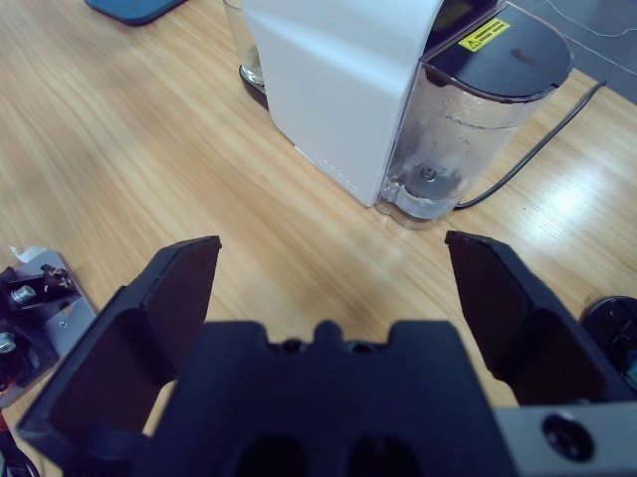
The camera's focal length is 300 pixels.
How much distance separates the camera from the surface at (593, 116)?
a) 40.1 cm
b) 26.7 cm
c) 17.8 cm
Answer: a)
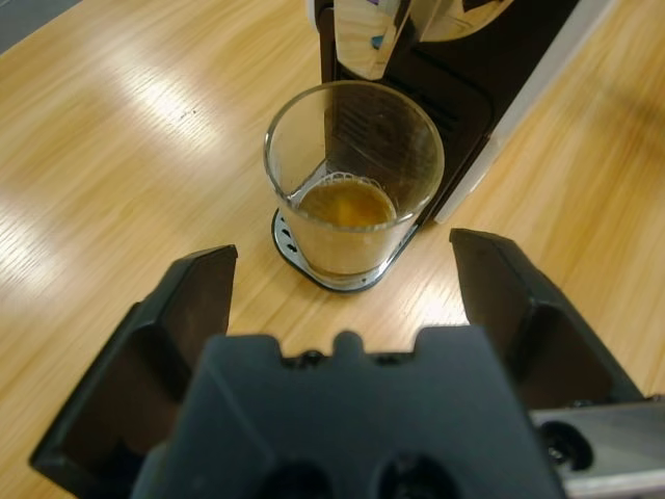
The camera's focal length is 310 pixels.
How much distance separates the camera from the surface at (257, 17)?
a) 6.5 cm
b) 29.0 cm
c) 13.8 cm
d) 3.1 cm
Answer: b)
